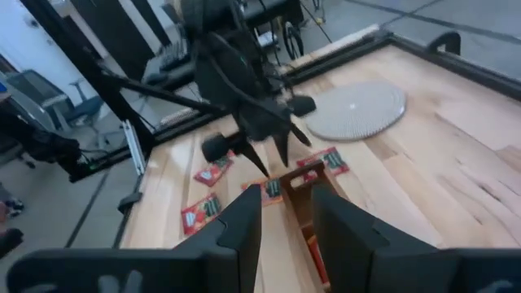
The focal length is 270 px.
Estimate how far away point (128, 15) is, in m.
3.59
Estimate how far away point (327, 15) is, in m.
3.88
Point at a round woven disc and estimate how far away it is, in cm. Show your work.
Position in the image: (361, 107)
Endpoints: (305, 121), (405, 102)
Size in the image = sqrt((405 - 305)**2 + (121 - 102)**2) = 102 px
True size ~ 19.1 cm
Distance = focal length * true size / size in the image = 270 * 19.1 / 102 = 50.6 cm
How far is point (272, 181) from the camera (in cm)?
47.2
